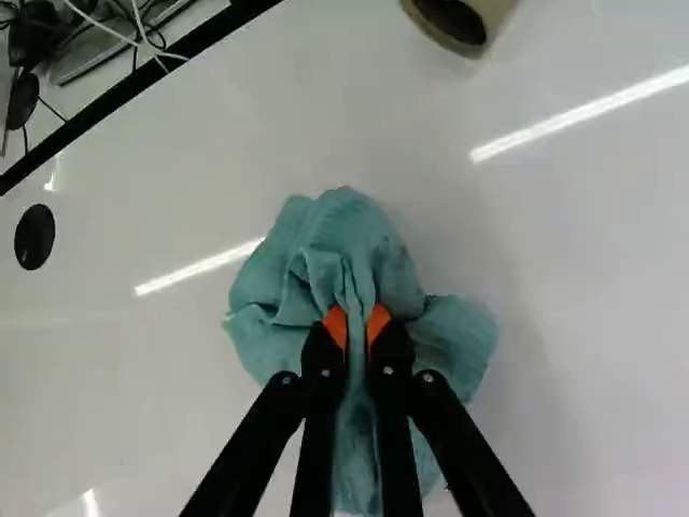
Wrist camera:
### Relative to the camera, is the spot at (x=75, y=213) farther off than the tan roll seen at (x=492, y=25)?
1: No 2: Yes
2

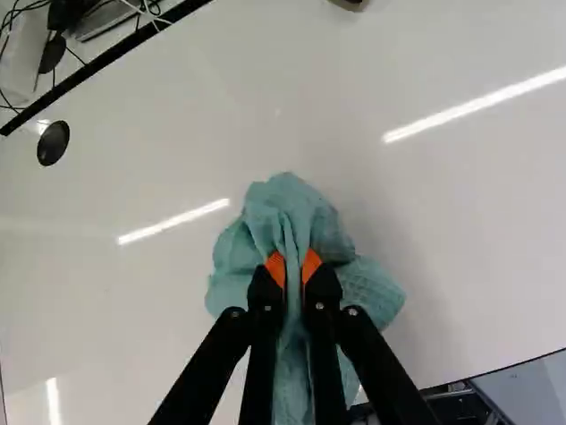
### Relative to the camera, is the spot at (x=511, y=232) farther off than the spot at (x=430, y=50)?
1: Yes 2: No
2

